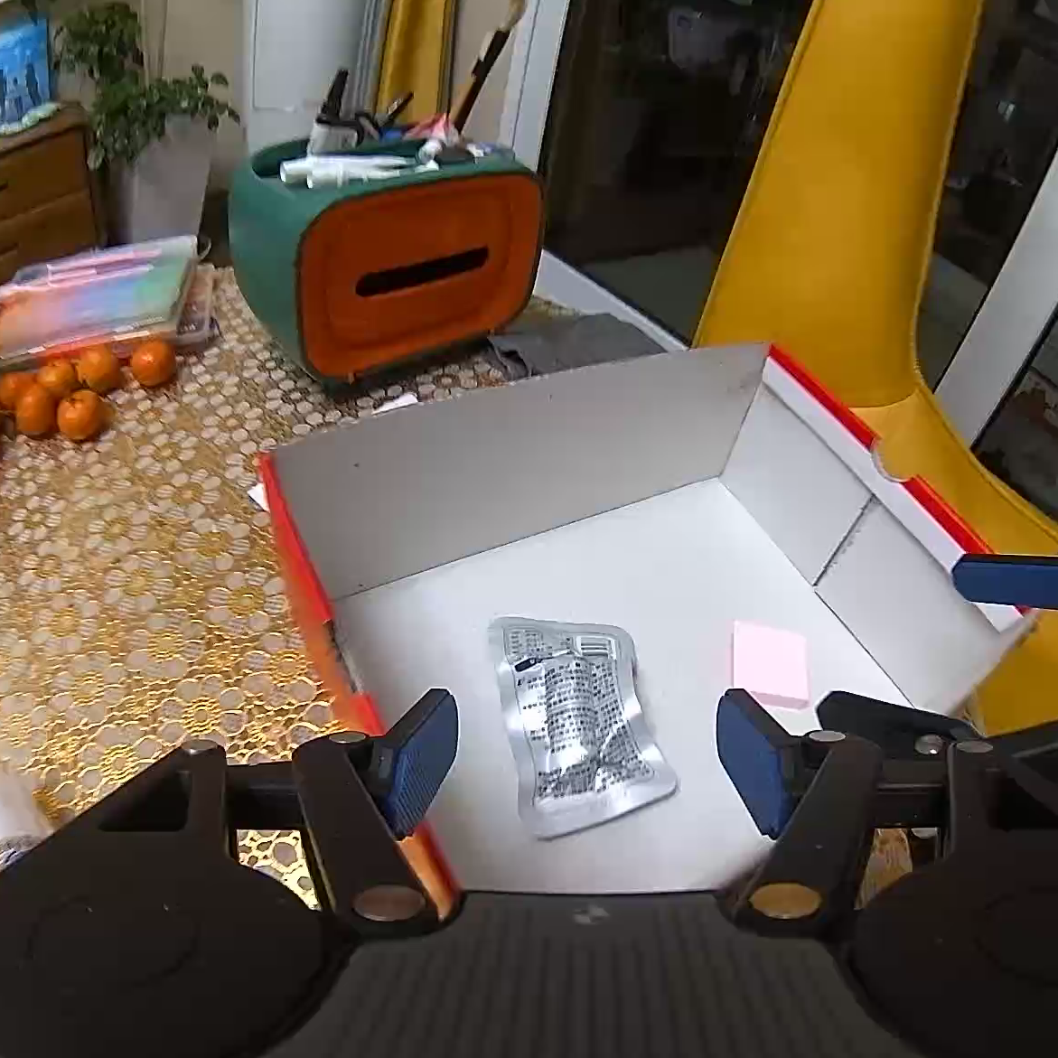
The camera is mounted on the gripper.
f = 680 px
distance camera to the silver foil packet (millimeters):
290
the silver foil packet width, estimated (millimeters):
60
